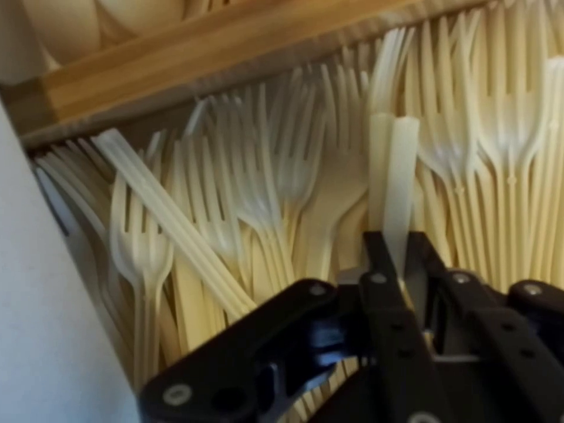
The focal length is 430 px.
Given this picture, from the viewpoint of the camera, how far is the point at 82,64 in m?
0.137

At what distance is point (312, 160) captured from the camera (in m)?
0.181

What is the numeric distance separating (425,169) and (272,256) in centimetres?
7.5

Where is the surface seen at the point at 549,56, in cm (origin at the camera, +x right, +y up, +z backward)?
(9.7, 5.6, -14.9)

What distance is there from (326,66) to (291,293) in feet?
0.312

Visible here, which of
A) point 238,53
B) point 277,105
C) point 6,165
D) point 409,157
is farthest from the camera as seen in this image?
point 277,105

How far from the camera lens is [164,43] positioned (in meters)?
0.131

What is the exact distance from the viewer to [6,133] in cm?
9.4

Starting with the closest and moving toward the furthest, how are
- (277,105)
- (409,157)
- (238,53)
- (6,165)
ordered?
(6,165)
(238,53)
(409,157)
(277,105)

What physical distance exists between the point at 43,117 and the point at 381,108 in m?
0.114

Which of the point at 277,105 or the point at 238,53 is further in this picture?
the point at 277,105

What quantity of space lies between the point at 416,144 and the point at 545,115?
4.6 centimetres

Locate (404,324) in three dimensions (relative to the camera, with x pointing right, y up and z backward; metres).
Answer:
(0.028, -0.026, -0.096)

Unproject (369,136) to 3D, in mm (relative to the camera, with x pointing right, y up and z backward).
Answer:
(33, 29, -162)

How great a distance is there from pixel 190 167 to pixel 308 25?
0.265 feet

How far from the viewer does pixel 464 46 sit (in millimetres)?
147

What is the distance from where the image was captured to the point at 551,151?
0.504ft

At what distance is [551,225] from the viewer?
164mm

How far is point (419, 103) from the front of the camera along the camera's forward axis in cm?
15.7

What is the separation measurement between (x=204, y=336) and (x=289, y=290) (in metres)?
0.100

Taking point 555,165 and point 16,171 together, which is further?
point 555,165

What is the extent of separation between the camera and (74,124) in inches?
6.10
